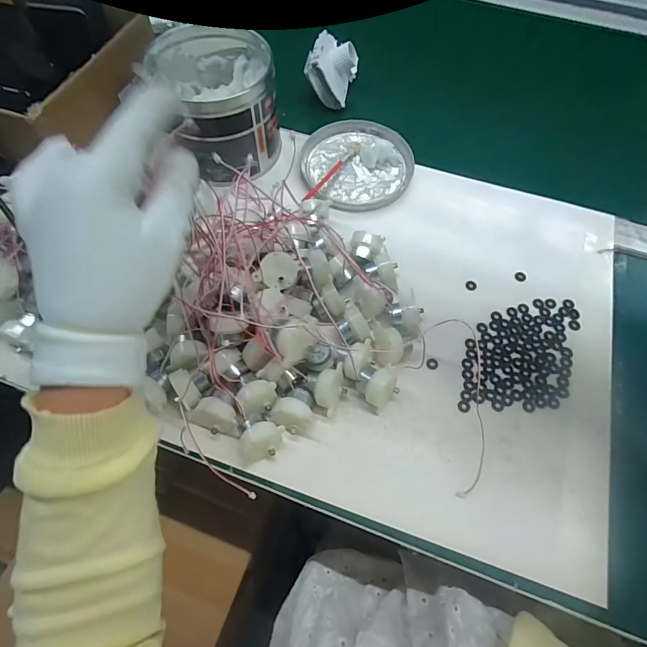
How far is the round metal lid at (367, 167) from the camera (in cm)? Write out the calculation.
Opposite edges: (300, 165), (414, 165)
True size ≈ 13.5 cm
Size in pixels = 414 - 300 = 114 px
Focal length ≈ 390 px
Depth = focal length × true size / size in pixels = 390 × 13.5 / 114 = 46.2 cm
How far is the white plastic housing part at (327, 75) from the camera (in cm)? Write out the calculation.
Opposite edges: (350, 41), (326, 108)
True size ≈ 9.0 cm
Size in pixels = √((350 - 326)² + (108 - 41)²) = 71 px
Depth = focal length × true size / size in pixels = 390 × 9.0 / 71 = 49.4 cm
